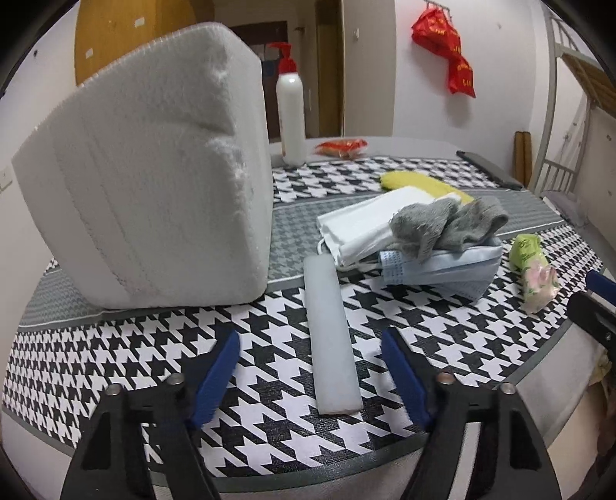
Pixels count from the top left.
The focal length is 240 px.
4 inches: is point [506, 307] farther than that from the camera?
yes
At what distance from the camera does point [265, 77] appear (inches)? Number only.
103.9
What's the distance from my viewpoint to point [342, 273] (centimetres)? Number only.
17.4
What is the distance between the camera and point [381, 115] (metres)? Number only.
1.223
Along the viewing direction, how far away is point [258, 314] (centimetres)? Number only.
15.1
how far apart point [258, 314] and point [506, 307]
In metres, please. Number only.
0.190
